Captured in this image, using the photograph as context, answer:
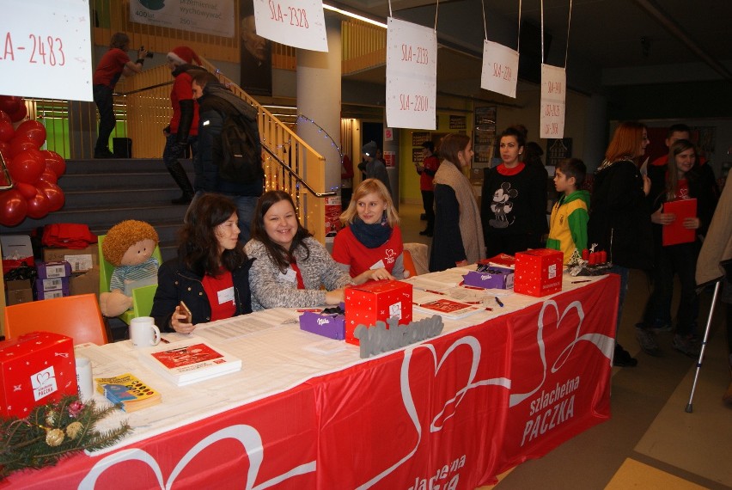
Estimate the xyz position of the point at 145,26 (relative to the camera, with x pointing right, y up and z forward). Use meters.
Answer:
(-3.70, 3.67, 9.33)

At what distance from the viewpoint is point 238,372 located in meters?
1.63

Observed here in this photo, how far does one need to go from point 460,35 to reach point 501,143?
3.86 metres

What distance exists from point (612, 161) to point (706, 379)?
160 cm

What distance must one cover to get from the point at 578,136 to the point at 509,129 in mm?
9502

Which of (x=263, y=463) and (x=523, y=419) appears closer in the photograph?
(x=263, y=463)

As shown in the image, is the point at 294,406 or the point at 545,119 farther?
the point at 545,119

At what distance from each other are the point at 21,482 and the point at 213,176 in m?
3.05

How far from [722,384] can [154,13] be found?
7929 millimetres

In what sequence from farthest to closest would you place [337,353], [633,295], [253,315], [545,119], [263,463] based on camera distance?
1. [633,295]
2. [545,119]
3. [253,315]
4. [337,353]
5. [263,463]

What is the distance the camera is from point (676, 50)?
10.3 meters

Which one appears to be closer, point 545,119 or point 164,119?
point 545,119

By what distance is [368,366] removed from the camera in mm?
1735

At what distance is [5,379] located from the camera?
3.81 feet

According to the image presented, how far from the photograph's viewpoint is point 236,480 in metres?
1.44

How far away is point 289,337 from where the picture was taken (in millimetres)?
1974

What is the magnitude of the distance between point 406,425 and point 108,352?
1010mm

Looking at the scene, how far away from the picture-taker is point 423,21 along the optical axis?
6758 mm

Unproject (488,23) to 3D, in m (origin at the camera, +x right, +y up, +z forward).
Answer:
(1.70, 3.07, 7.70)

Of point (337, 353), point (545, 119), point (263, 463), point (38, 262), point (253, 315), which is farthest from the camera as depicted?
point (38, 262)

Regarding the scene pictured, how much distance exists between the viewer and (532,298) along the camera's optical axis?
257cm

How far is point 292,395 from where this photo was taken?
153cm

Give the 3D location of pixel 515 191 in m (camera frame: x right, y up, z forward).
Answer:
(1.04, 0.37, 3.84)
